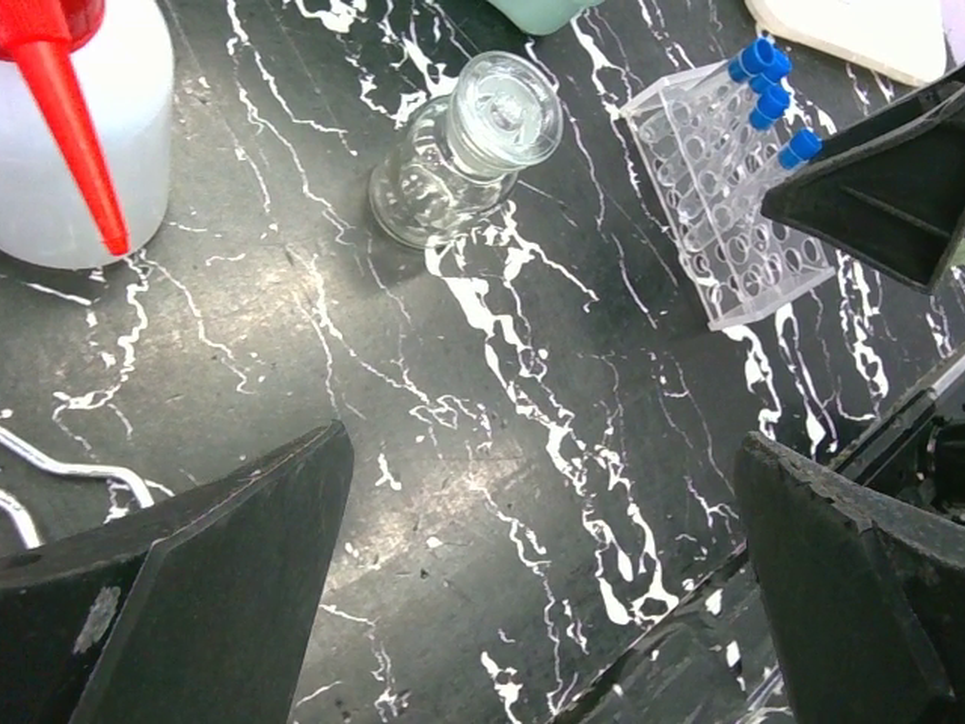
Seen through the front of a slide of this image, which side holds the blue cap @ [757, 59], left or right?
Right.
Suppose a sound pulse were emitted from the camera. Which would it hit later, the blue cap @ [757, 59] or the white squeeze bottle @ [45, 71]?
The blue cap.
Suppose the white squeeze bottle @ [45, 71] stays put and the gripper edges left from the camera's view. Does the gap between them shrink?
Yes.
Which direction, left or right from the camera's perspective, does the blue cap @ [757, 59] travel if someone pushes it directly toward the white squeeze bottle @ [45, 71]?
Left.
